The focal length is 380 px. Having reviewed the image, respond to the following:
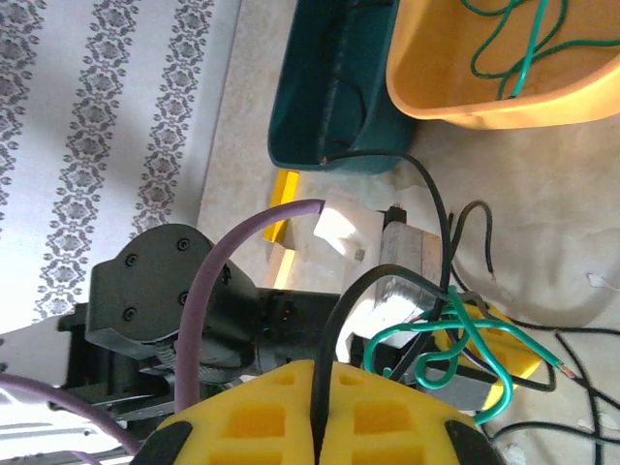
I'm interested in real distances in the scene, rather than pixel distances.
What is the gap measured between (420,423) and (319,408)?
17 mm

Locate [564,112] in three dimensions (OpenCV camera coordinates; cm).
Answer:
(13.6, -6.6, 20.2)

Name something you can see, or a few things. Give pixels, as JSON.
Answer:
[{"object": "black cable", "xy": [334, 334]}, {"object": "green cable", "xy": [468, 327]}]

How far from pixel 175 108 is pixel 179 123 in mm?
31

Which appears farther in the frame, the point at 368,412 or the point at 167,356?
the point at 167,356

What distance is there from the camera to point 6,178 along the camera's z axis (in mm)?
623

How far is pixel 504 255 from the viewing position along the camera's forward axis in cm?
25.2

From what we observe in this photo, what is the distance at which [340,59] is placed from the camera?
42.8cm

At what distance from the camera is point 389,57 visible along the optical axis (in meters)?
0.273

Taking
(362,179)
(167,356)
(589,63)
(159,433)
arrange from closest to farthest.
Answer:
(159,433) → (167,356) → (589,63) → (362,179)

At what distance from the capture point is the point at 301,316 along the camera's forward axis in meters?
0.221

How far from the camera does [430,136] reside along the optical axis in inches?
12.49

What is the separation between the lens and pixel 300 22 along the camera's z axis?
40.4 cm

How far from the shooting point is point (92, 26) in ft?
2.190

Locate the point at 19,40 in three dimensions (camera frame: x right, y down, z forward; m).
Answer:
(-0.472, -0.319, 0.614)

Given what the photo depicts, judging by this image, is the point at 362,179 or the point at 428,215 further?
the point at 362,179

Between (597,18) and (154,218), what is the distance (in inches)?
28.84

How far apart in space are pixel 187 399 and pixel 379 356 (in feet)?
0.359
